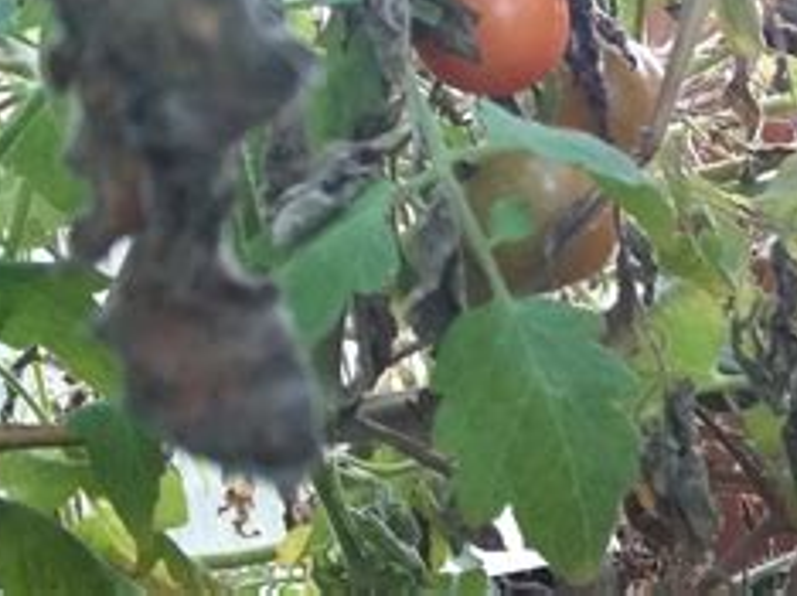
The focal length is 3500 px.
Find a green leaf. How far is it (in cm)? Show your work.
Pixel: (539, 427)
Edge pixels: (495, 301), (590, 577)
Span in pixels = sqrt((590 - 495)^2 + (577 - 301)^2) = 292 px
True span ≈ 4.8 cm
Depth = focal length * true span / span in pixels = 3500 * 4.8 / 292 = 57.5 cm
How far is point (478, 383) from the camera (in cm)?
57.0
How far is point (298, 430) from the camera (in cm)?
35.6
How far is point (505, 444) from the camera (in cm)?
57.2
